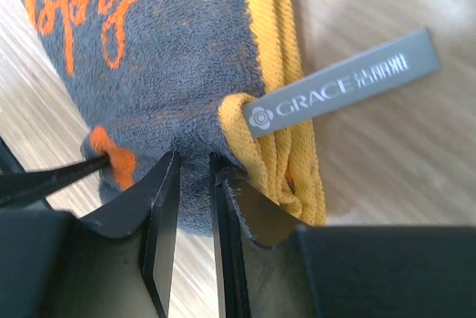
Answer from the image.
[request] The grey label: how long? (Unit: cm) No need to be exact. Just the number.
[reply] 6
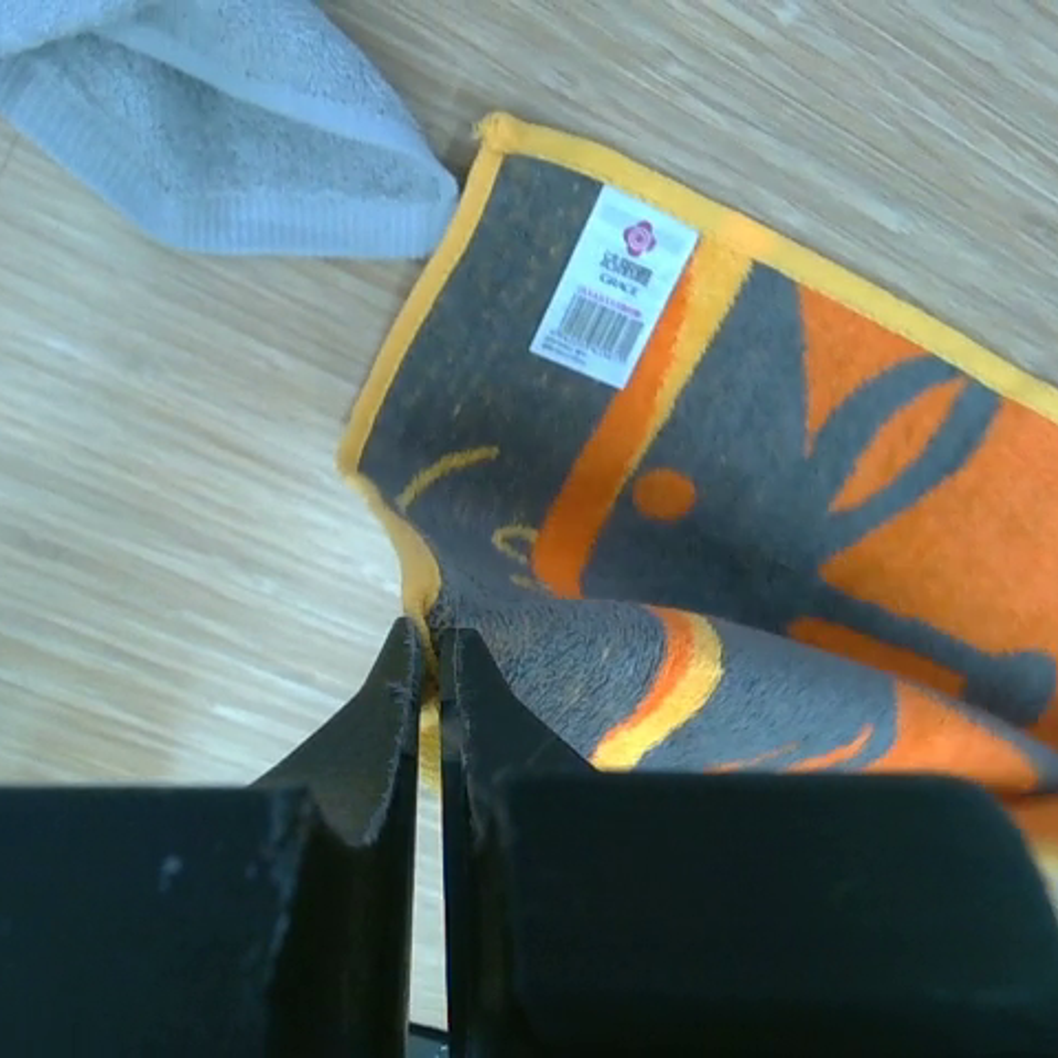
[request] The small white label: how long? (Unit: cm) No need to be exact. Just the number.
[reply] 5
